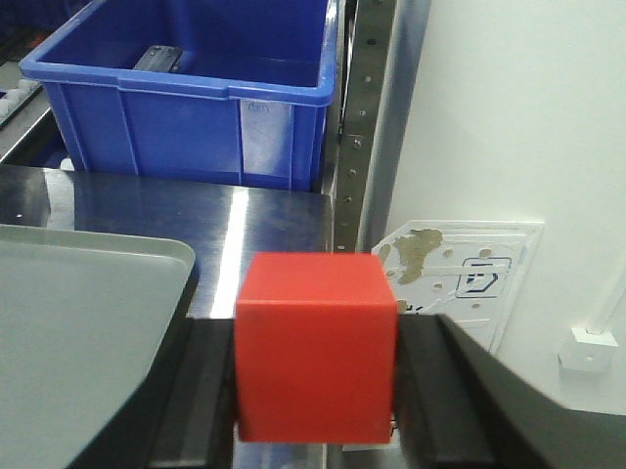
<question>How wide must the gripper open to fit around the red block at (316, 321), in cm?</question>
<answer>3.2 centimetres</answer>
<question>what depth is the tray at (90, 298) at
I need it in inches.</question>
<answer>16.6 inches</answer>
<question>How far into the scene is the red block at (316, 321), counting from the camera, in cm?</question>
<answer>9.4 centimetres</answer>
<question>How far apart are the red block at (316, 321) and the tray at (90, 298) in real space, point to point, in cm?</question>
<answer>38.4 centimetres</answer>
